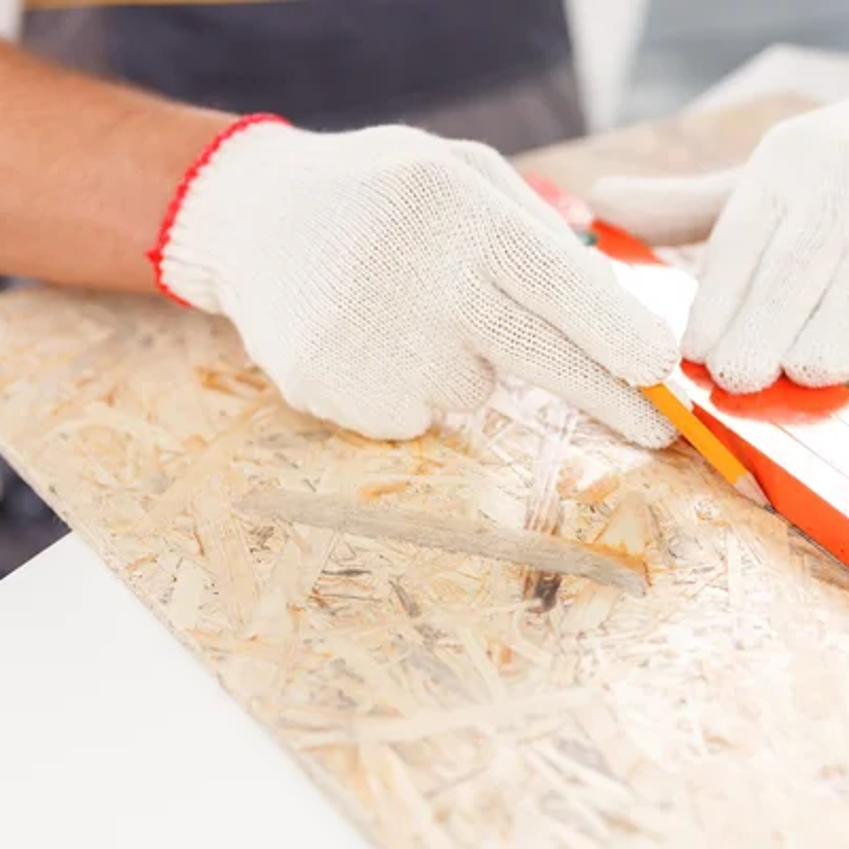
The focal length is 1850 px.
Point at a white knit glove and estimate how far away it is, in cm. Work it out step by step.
Location: (404, 279)
Edge pixels: (175, 202), (671, 368)
Size in pixels = √((671 − 175)² + (368 − 202)²) = 523 px
Real size ≈ 19.5 cm
Depth = focal length × real size / size in pixels = 1850 × 19.5 / 523 = 69.0 cm
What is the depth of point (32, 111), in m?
0.76
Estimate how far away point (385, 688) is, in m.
0.59
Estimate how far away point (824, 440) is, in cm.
66.4
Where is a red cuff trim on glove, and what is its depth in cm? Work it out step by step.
Location: (187, 187)
Edge pixels: (156, 287), (245, 115)
Size in pixels = √((245 − 156)² + (287 − 115)²) = 194 px
Real size ≈ 7.7 cm
Depth = focal length × real size / size in pixels = 1850 × 7.7 / 194 = 73.4 cm
